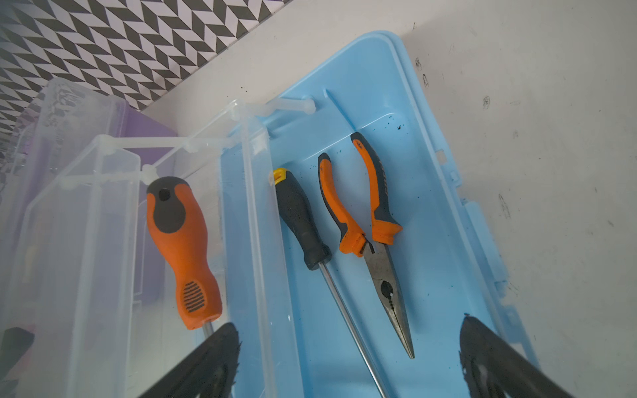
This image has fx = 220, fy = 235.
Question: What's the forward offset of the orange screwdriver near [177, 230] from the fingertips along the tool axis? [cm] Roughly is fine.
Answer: 6 cm

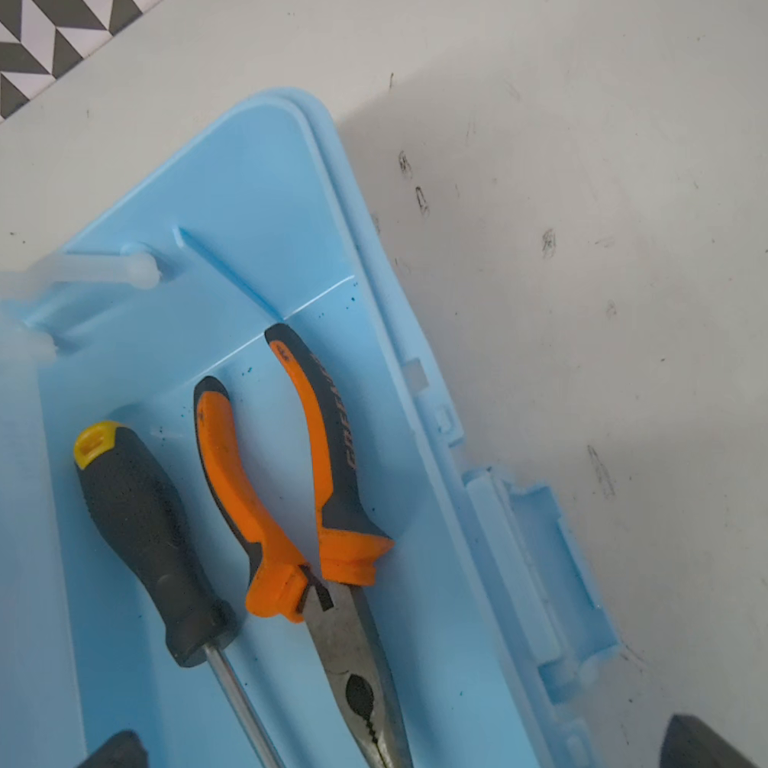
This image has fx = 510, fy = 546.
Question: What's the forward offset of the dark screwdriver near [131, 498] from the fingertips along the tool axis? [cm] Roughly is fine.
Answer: 10 cm

